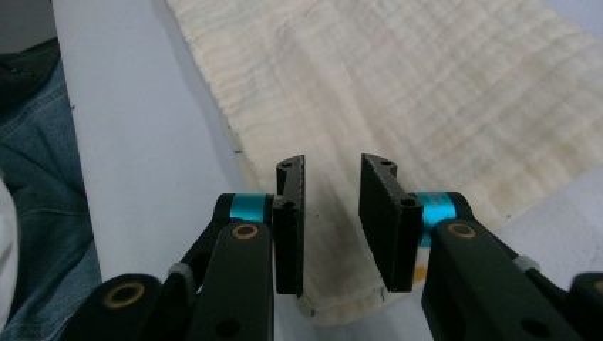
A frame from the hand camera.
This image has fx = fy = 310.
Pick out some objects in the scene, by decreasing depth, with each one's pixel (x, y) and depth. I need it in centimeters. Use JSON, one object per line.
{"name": "blue denim jeans", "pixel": [59, 267], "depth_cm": 23.1}
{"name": "cream cloth", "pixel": [498, 104], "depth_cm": 10.9}

